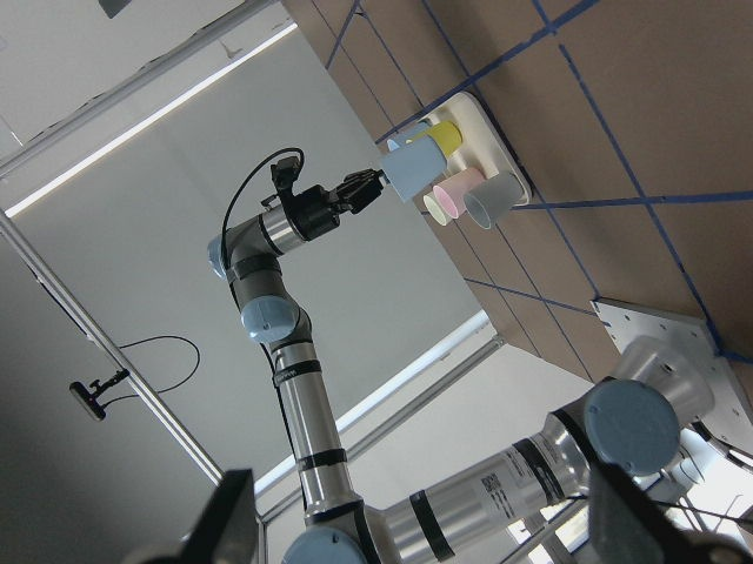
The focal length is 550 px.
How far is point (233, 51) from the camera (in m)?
2.483
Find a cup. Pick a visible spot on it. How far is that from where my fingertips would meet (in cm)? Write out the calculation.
Where the fingertips would meet: pixel (419, 478), depth ≈ 16.0 cm
Cup: pixel (490, 200), depth ≈ 91.0 cm
Forward = object depth − fingertip depth = 91.0 − 16.0 = 75.0 cm
Right of the fingertips ≈ 17.3 cm
Down from the fingertips ≈ -19.4 cm
Straight-line distance = √(forward² + right² + down²) = √(75.0² + 17.3² + (-19.4)²) = 79.4 cm
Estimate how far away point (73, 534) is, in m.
2.517
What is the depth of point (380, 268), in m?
2.762
